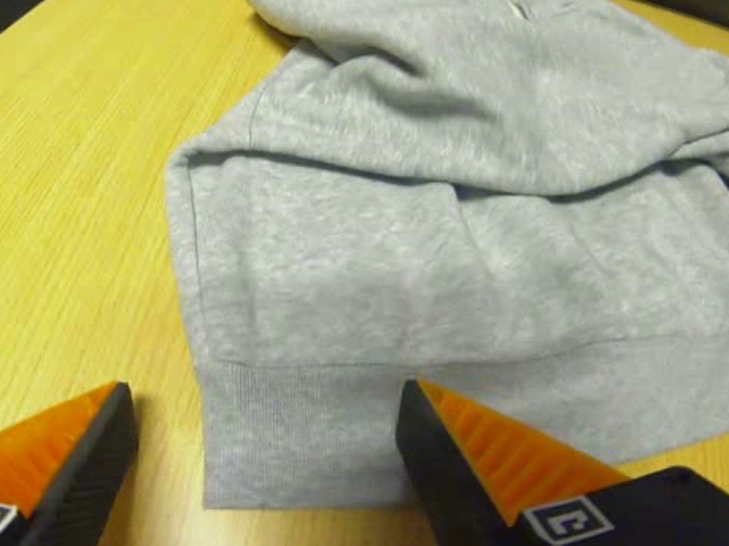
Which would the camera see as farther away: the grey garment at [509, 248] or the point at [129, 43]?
the point at [129, 43]

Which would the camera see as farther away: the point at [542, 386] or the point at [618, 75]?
the point at [618, 75]

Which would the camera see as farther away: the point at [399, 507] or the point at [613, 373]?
the point at [613, 373]

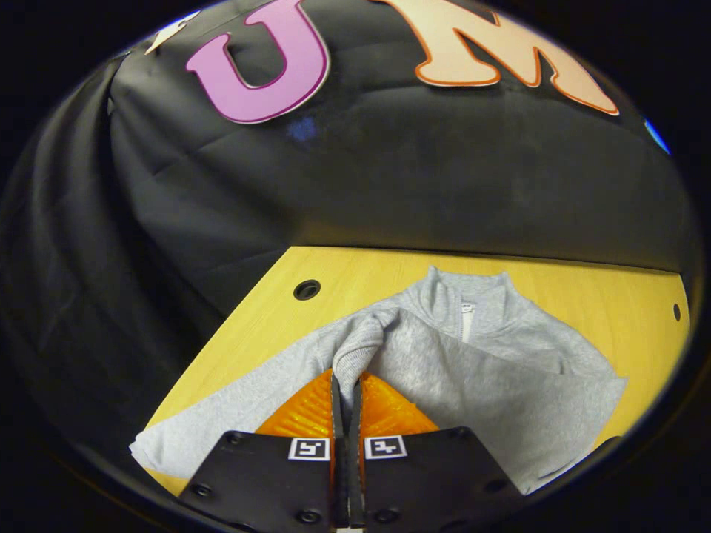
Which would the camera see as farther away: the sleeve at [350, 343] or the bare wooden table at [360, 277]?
the bare wooden table

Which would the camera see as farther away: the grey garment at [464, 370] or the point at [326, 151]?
the point at [326, 151]

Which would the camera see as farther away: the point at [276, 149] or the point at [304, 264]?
the point at [304, 264]

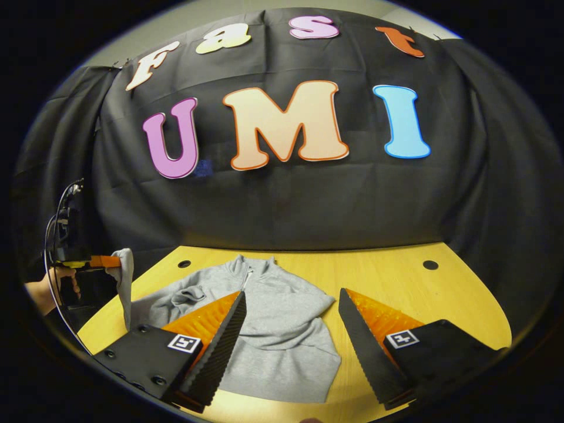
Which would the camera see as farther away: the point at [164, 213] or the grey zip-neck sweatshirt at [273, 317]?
the point at [164, 213]

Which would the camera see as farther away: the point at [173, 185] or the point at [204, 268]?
the point at [173, 185]

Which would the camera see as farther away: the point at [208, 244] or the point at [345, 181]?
the point at [208, 244]

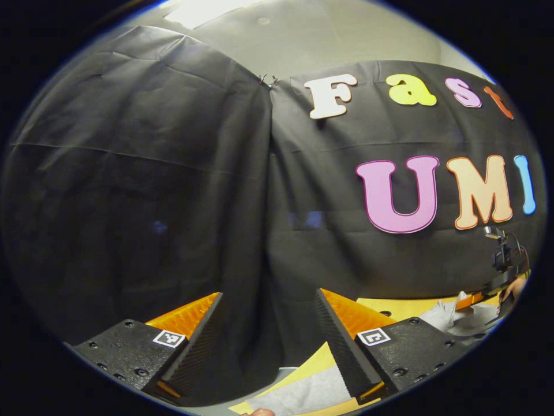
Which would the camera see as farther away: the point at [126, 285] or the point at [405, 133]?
the point at [405, 133]

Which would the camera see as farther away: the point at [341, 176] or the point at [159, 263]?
the point at [341, 176]

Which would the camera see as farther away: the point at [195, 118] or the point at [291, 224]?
the point at [291, 224]

